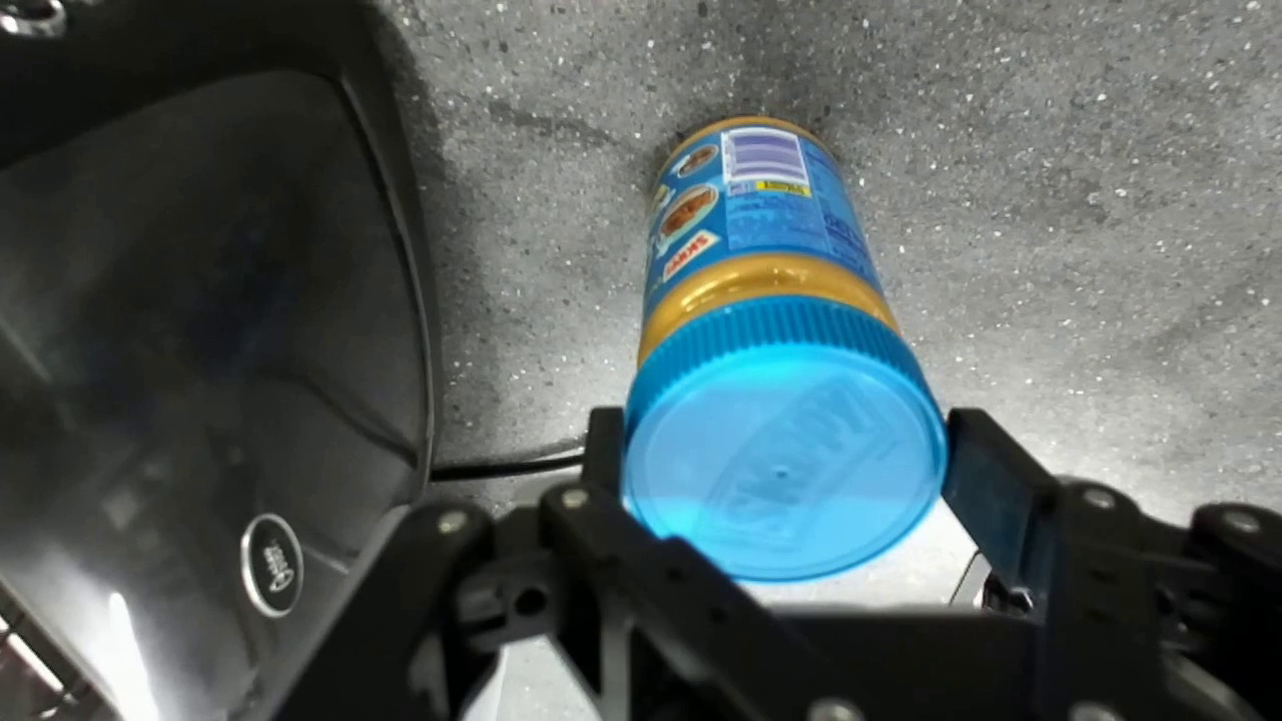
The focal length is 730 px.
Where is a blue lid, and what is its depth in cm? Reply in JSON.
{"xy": [786, 471], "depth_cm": 15.9}
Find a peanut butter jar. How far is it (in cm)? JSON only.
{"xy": [770, 220], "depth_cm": 20.0}
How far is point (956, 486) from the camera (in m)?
0.155
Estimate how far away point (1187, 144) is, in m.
0.266
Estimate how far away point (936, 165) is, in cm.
27.4
